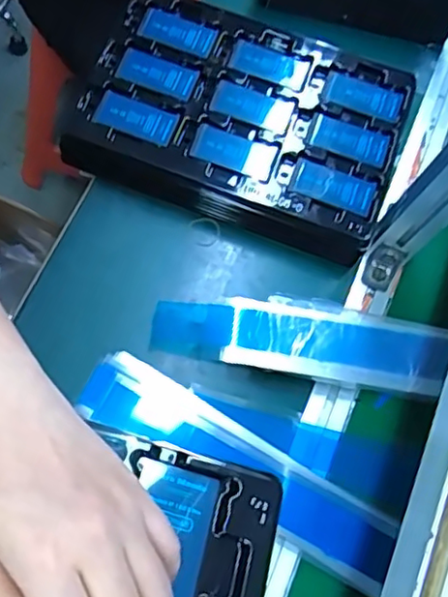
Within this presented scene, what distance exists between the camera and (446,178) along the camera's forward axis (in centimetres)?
56.4

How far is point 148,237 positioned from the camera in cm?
64.4

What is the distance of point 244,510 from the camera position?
1.028 ft

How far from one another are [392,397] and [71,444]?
41.9 centimetres

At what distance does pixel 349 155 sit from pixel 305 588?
16.86 inches

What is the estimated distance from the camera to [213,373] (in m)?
0.601

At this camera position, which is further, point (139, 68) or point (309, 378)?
point (139, 68)

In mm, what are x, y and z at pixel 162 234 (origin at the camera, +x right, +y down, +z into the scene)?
(-69, -66, 648)

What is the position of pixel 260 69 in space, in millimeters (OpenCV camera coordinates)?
(36, -250, 696)

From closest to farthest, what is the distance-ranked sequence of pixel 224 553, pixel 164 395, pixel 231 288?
1. pixel 224 553
2. pixel 164 395
3. pixel 231 288

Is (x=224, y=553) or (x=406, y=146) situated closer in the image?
(x=224, y=553)

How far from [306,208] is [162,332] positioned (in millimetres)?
187

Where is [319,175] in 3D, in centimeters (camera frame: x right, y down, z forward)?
(9.4, -12.4, 65.3)

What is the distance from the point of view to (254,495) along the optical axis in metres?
0.317

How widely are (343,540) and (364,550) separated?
0.019 m

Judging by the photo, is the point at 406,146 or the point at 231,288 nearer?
the point at 231,288

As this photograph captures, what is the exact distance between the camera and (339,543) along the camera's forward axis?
54.9 centimetres

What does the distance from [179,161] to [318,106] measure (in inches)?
6.71

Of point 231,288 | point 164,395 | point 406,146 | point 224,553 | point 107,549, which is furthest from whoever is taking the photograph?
point 406,146

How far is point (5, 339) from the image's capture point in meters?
0.301

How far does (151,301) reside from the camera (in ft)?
2.030

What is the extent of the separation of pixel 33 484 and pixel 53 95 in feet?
3.742

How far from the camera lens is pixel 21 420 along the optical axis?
269 millimetres
